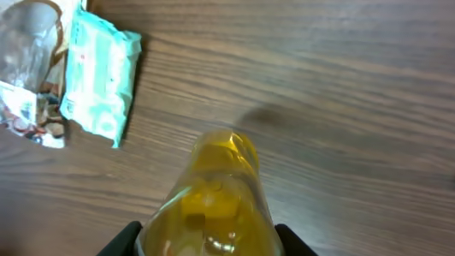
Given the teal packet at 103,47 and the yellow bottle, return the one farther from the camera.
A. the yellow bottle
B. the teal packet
B.
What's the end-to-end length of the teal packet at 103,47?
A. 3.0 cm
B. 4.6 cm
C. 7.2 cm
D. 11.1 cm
D.
